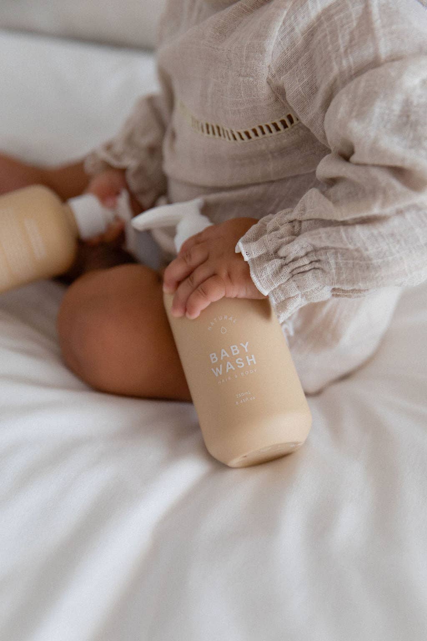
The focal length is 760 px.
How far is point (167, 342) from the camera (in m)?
0.49
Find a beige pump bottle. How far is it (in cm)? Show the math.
Location: (235, 366)
Opposite edges: (168, 206), (272, 458)
Size in pixels = √((272 − 168)² + (458 − 206)²) = 273 px
Real size ≈ 15.2 cm
Distance from the camera = focal length × real size ÷ size in pixels = 760 × 15.2 ÷ 273 = 42.3 cm
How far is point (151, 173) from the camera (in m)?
0.59
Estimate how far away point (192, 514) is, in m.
0.41
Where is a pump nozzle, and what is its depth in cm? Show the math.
Location: (174, 217)
Opposite edges: (132, 220), (209, 219)
Size in pixels = √((209 − 132)² + (220 − 219)²) = 77 px
Real size ≈ 4.9 cm
Distance from the camera = focal length × real size ÷ size in pixels = 760 × 4.9 ÷ 77 = 48.4 cm
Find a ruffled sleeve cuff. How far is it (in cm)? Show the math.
Location: (283, 266)
Opposite edges: (259, 223), (303, 305)
Size in pixels = √((303 − 259)² + (305 − 223)²) = 93 px
Real size ≈ 5.1 cm
Distance from the camera = focal length × real size ÷ size in pixels = 760 × 5.1 ÷ 93 = 41.7 cm
